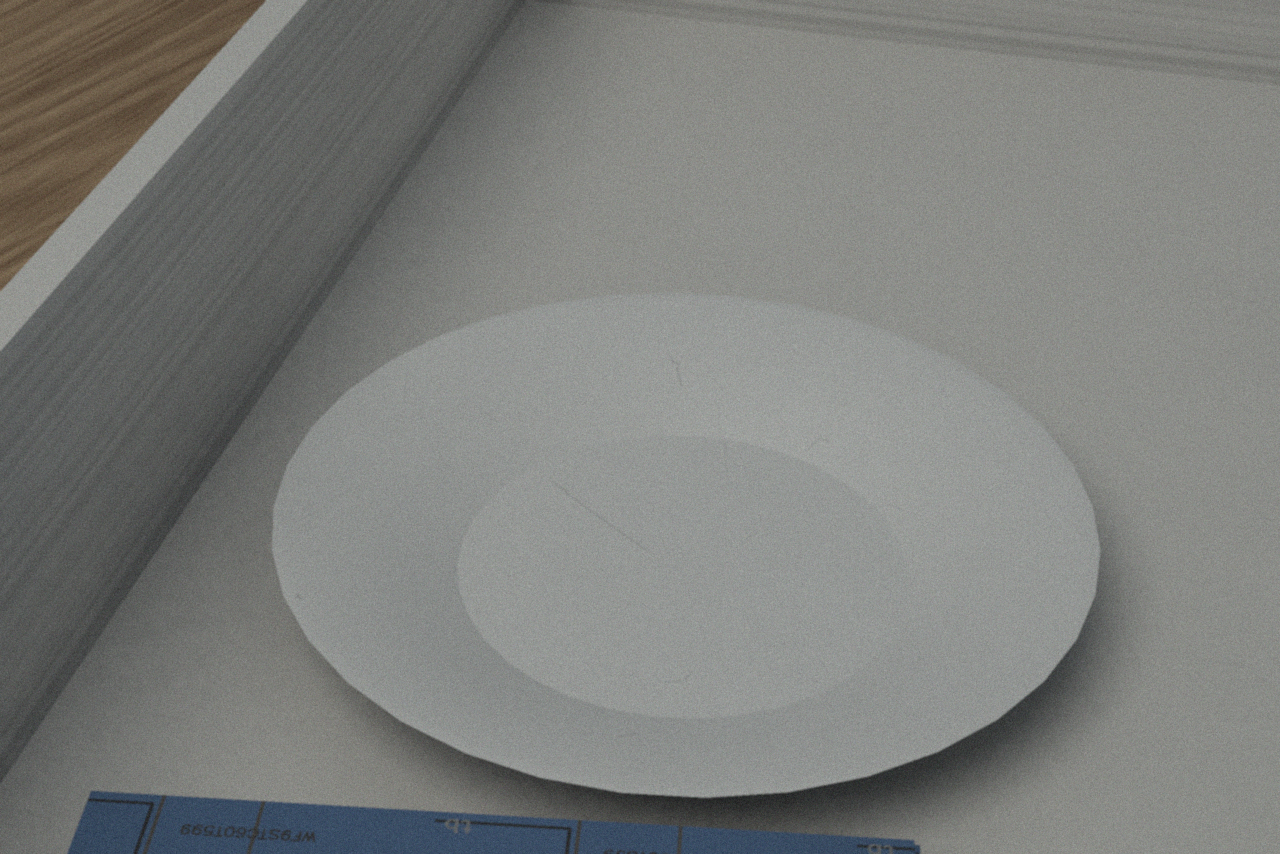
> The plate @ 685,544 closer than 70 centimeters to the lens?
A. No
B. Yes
B.
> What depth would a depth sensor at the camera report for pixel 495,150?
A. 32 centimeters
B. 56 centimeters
B.
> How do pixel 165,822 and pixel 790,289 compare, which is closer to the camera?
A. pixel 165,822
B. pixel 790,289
A.
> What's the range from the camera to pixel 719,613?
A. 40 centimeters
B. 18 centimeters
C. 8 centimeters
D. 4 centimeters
A.
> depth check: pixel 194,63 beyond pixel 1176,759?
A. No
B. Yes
B.
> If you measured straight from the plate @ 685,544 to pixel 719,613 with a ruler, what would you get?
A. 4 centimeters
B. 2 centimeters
B.
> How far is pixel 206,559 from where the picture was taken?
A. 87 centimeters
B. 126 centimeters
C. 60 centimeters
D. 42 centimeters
D.
